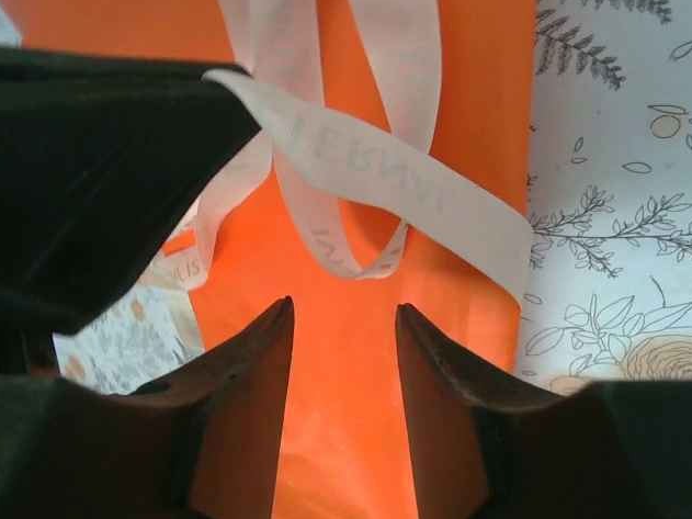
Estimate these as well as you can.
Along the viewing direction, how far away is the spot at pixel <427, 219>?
I'd say 119 millimeters.
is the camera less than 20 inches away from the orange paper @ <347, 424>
yes
